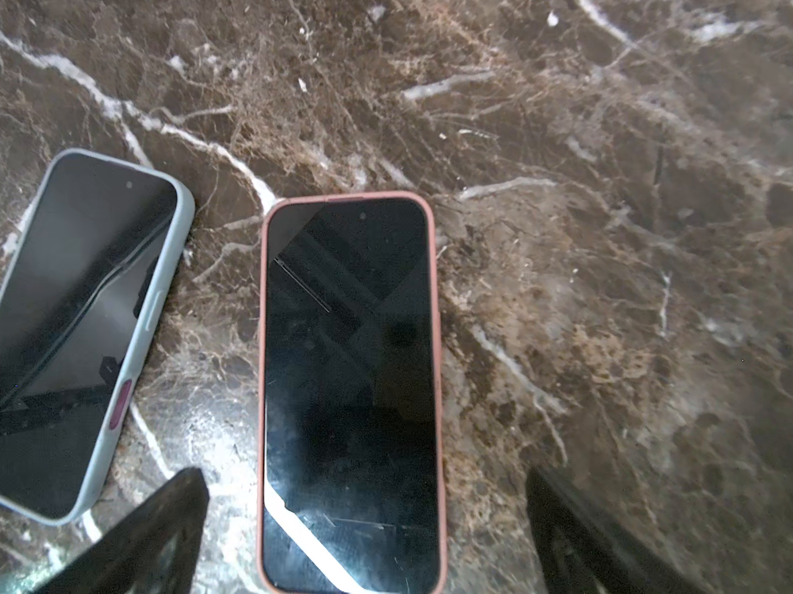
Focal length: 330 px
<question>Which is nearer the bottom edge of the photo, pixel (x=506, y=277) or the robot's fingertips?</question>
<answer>the robot's fingertips</answer>
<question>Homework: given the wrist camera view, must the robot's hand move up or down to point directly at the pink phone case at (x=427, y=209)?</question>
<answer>up</answer>
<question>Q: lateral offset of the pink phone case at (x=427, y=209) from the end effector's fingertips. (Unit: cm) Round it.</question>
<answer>right: 3 cm</answer>
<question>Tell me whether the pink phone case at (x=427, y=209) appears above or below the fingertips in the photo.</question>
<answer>above</answer>
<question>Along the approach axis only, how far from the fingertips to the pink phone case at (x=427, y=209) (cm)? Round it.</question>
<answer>about 8 cm</answer>
